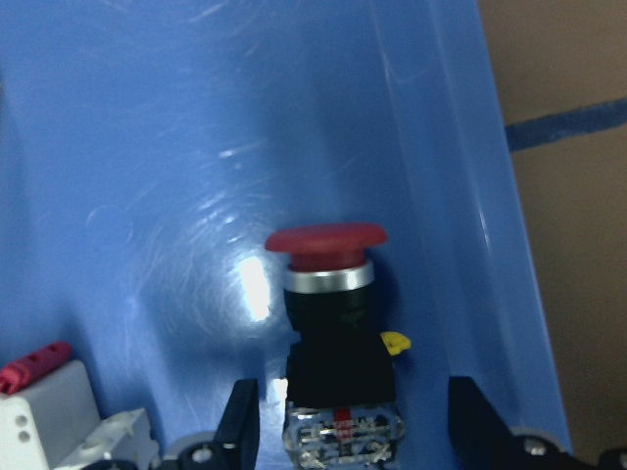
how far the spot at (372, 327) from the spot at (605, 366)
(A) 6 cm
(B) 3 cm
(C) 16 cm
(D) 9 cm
D

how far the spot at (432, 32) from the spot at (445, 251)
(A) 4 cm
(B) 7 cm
B

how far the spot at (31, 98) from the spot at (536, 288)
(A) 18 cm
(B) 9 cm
A

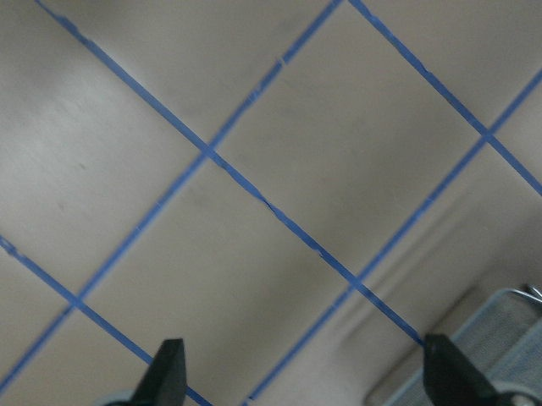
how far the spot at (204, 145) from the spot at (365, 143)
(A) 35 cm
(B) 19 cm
B

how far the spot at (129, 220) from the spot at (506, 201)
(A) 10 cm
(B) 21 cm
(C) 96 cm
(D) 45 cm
D

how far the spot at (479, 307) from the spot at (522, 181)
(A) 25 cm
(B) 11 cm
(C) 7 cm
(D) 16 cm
D

